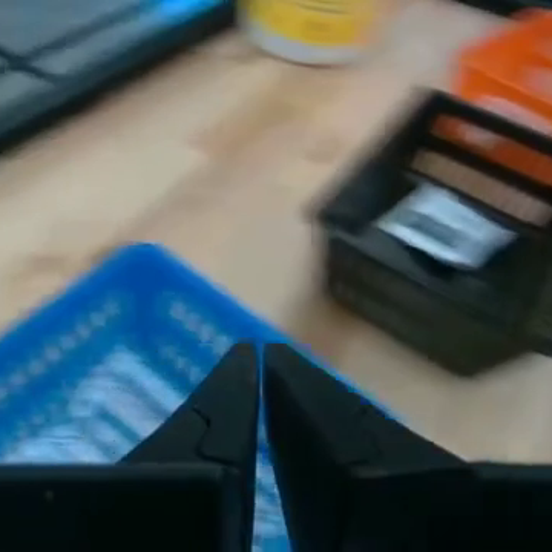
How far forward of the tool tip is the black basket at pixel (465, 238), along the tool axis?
7.0 inches.
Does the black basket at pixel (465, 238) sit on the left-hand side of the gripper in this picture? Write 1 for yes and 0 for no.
0
